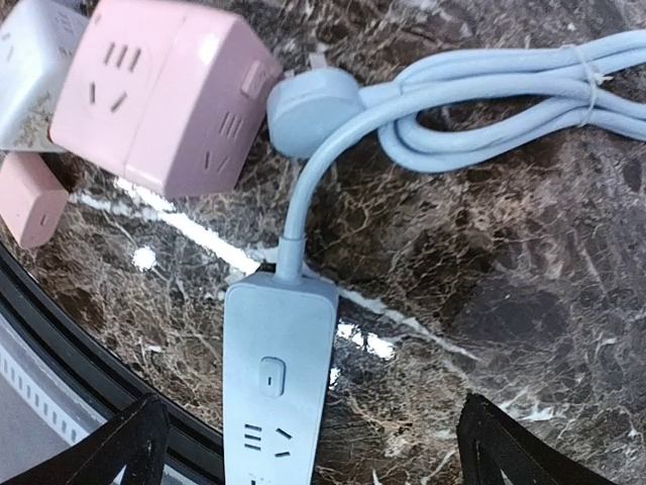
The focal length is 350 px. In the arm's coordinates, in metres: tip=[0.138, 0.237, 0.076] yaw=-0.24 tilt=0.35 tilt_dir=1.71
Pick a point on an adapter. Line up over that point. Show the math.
Adapter: pixel (279, 322)
Going straight down, the gripper lands at: (327, 367)
Offset right in the picture ≈ -0.019 m
Offset up in the picture ≈ 0.017 m
Picture right, in the arm's axes = (cos(yaw), sin(yaw)) = (cos(-0.24), sin(-0.24)) = (0.971, -0.238)
Picture up, in the arm's axes = (-sin(yaw), cos(yaw)) = (0.238, 0.971)
Move = offset right × picture right + offset up × picture up = -0.019 × (0.971, -0.238) + 0.017 × (0.238, 0.971) = (-0.014, 0.021) m
Target = tip + move = (0.138, 0.237) + (-0.014, 0.021) = (0.124, 0.258) m
Length of the move = √((-0.014)² + 0.021²) = 0.025 m
Lined up to begin with (within 0.02 m)? 0.025 ≥ 0.02, so no
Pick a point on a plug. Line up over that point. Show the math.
Plug: pixel (159, 106)
Going straight down, the gripper lands at: (327, 367)
Offset right in the picture ≈ -0.045 m
Offset up in the picture ≈ 0.091 m
Picture right, in the arm's axes = (cos(yaw), sin(yaw)) = (cos(-0.24), sin(-0.24)) = (0.971, -0.238)
Picture up, in the arm's axes = (-sin(yaw), cos(yaw)) = (0.238, 0.971)
Move = offset right × picture right + offset up × picture up = -0.045 × (0.971, -0.238) + 0.091 × (0.238, 0.971) = (-0.022, 0.099) m
Target = tip + move = (0.138, 0.237) + (-0.022, 0.099) = (0.116, 0.336) m
Length of the move = √((-0.022)² + 0.099²) = 0.101 m
Lined up to begin with (within 0.02 m)? 0.101 ≥ 0.02, so no
